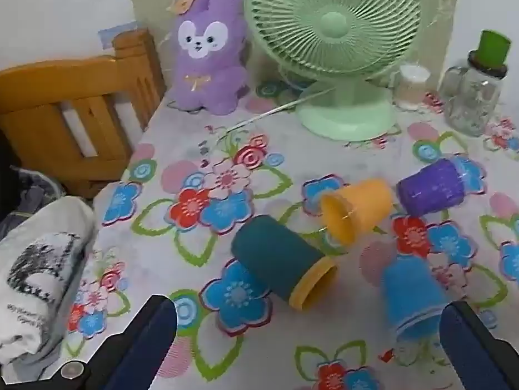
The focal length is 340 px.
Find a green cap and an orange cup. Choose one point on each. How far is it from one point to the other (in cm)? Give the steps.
Green cap: at (492, 50), depth ≈ 44.1 cm
Orange cup: at (356, 208), depth ≈ 37.1 cm
Difference across the image ≈ 34.2 cm
Depth difference = 44.1 - 37.1 = 7.0 cm
Total distance = √(difference across the image² + depth difference²) = √(34.2² + 7.0²) = 34.9 cm
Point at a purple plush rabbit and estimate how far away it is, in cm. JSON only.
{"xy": [211, 32], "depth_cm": 49.2}
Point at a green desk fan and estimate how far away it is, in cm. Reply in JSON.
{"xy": [334, 7], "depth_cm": 33.5}
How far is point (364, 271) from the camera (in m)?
0.40
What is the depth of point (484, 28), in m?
0.53
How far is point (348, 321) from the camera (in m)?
0.36
